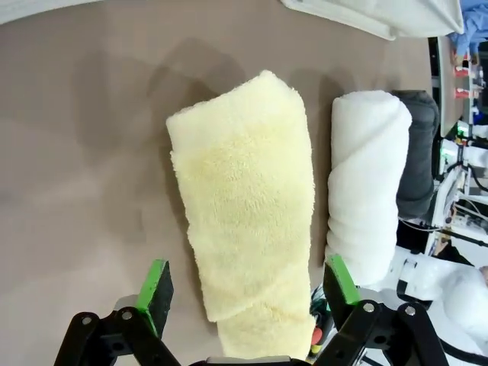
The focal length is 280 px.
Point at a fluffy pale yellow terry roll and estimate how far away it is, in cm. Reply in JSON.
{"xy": [241, 154], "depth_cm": 12.7}
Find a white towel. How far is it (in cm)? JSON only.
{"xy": [371, 121], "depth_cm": 22.8}
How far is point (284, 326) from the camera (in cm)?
16.8
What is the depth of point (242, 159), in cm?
12.8
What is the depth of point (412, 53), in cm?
43.5
